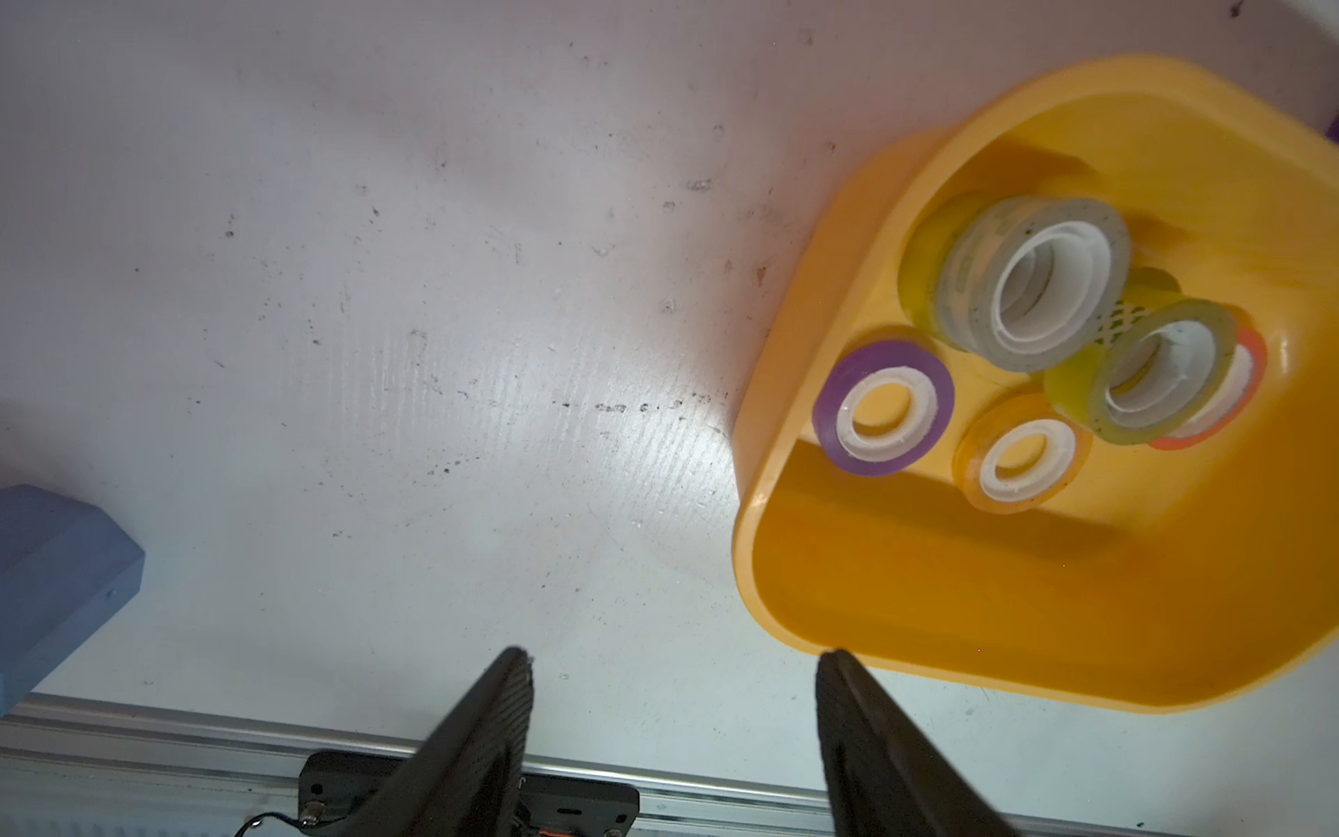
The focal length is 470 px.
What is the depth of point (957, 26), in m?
0.138
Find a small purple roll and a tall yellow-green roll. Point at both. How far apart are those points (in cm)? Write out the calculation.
Small purple roll: at (895, 361), depth ≈ 17.5 cm
Tall yellow-green roll: at (1141, 379), depth ≈ 16.5 cm
Offset in the image plane ≈ 8.3 cm
Depth offset = 17.5 − 16.5 = 1.0 cm
Distance = √(offset in the image plane² + depth offset²) = √(8.3² + 1.0²) = 8.4 cm
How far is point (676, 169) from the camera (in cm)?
14.9
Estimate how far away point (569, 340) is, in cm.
17.1
